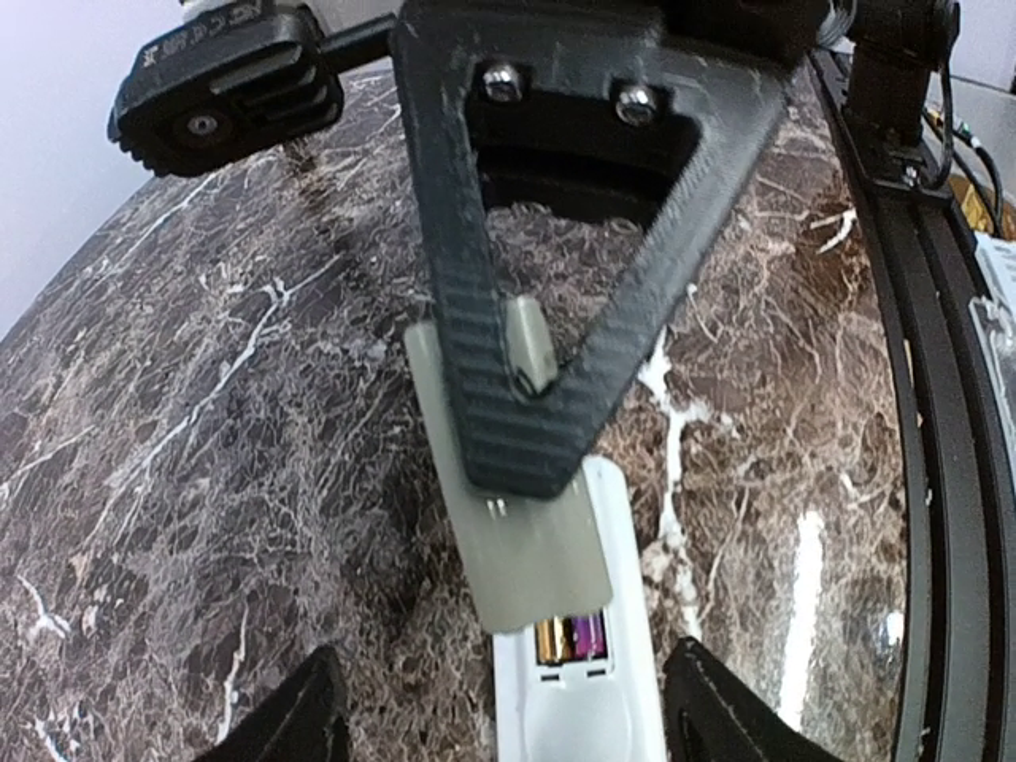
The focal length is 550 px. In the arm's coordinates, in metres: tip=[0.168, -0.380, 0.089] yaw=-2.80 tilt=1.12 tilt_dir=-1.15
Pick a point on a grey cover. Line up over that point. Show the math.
Grey cover: pixel (532, 559)
Going straight down, the gripper lands at: (541, 703)
Offset right in the image: about 0.007 m
Offset up in the image: about 0.014 m
Image right, in the arm's axes = (cos(yaw), sin(yaw)) = (cos(-2.80), sin(-2.80)) = (-0.942, -0.335)
Image up, in the arm's axes = (-sin(yaw), cos(yaw)) = (0.335, -0.942)
Move = offset right * image right + offset up * image up = 0.007 * (-0.942, -0.335) + 0.014 * (0.335, -0.942) = (-0.002, -0.016) m
Target = tip + move = (0.168, -0.380) + (-0.002, -0.016) = (0.166, -0.396) m
Distance to move = sqrt((-0.002)^2 + (-0.016)^2) = 0.016 m
Lined up before moving (within 0.02 m)? 0.016 < 0.02, so yes
